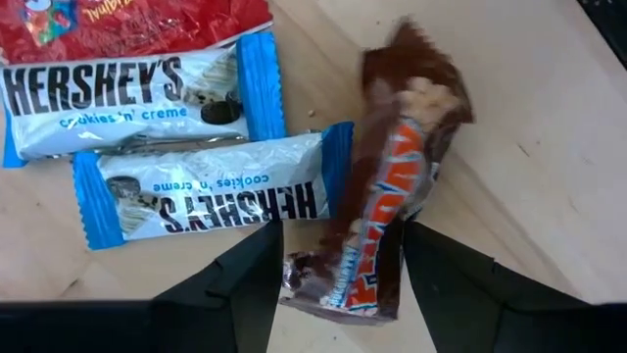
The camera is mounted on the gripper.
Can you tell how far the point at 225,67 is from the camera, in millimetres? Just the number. 100
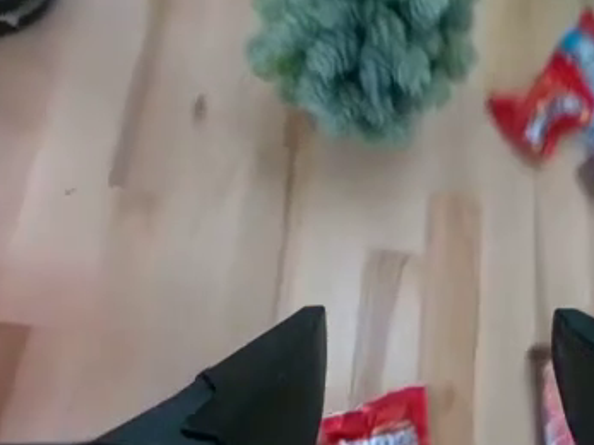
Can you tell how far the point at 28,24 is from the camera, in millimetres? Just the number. 424
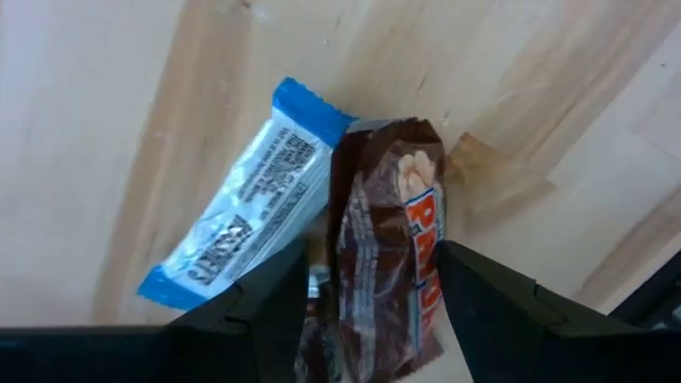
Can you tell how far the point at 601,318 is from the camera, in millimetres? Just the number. 61
